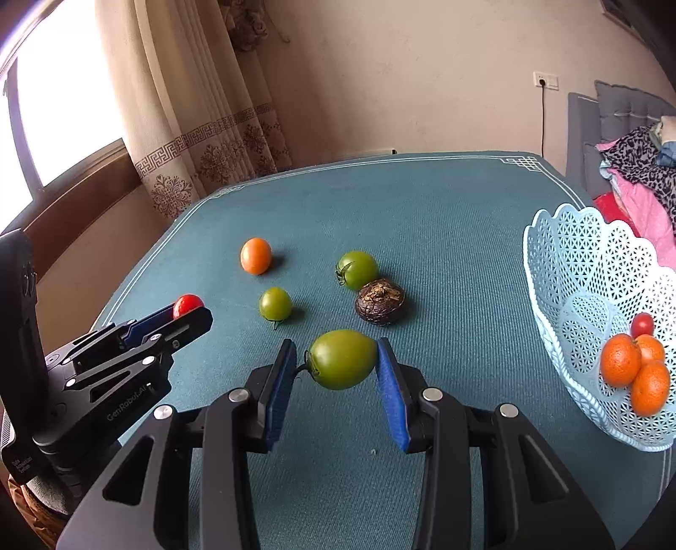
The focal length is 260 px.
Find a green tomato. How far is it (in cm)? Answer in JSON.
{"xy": [341, 358], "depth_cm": 10.4}
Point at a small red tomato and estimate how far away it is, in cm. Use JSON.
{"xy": [189, 302], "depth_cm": 16.2}
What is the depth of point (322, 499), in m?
0.118
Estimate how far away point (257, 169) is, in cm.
105.3
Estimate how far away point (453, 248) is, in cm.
24.5
